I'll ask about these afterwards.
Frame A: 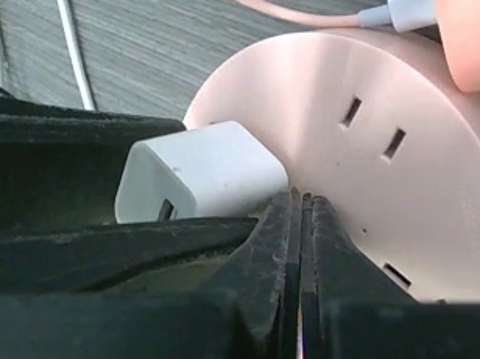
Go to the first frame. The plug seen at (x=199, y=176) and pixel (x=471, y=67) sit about 6.2 cm from each other.
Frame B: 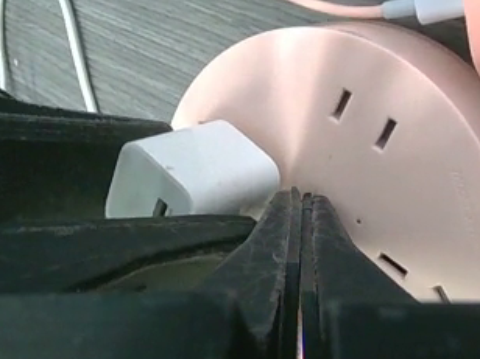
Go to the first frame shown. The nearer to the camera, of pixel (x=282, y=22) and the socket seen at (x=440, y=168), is the socket seen at (x=440, y=168).
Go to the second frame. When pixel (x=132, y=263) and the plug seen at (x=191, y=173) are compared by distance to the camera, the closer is pixel (x=132, y=263).
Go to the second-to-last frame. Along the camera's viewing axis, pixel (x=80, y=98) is 27.7 cm out.
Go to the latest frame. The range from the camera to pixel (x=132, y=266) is 10.6 cm.
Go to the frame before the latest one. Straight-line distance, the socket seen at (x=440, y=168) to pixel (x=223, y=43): 10.2 cm.
